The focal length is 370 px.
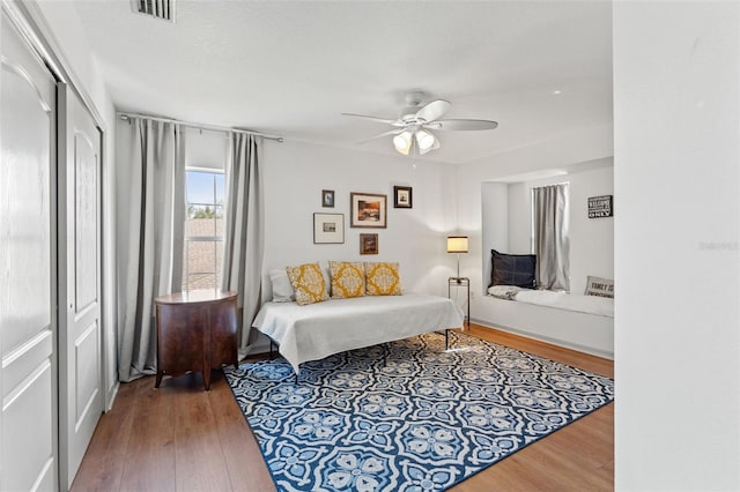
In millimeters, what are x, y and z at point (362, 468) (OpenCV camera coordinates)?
(-42, 1243, 2051)

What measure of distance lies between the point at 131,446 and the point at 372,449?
4.95ft

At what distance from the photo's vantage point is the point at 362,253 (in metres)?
4.97

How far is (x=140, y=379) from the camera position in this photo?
3.43 metres

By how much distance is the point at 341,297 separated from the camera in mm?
4375

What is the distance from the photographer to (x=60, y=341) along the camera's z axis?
182cm

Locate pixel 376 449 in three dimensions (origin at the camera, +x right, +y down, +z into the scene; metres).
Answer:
(0.04, 1.24, 2.22)

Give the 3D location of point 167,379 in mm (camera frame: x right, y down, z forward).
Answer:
(-1917, 1262, 3471)

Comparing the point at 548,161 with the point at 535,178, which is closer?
the point at 548,161

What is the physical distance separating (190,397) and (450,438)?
6.94 ft

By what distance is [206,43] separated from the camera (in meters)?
2.29

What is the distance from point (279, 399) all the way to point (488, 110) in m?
3.17

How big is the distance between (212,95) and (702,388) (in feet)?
11.4

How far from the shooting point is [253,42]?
2.28 m

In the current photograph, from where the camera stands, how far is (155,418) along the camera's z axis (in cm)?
266

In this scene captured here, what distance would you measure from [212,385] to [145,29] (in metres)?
2.77

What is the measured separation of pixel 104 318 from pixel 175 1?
226 centimetres

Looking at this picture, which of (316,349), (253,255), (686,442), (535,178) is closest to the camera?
(686,442)

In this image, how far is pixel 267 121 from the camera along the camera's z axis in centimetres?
381

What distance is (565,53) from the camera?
95.4 inches

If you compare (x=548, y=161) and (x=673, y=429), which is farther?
(x=548, y=161)

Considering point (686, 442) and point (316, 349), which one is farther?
point (316, 349)

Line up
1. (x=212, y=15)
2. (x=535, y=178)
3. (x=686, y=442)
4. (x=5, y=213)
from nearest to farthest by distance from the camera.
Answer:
(x=686, y=442) < (x=5, y=213) < (x=212, y=15) < (x=535, y=178)
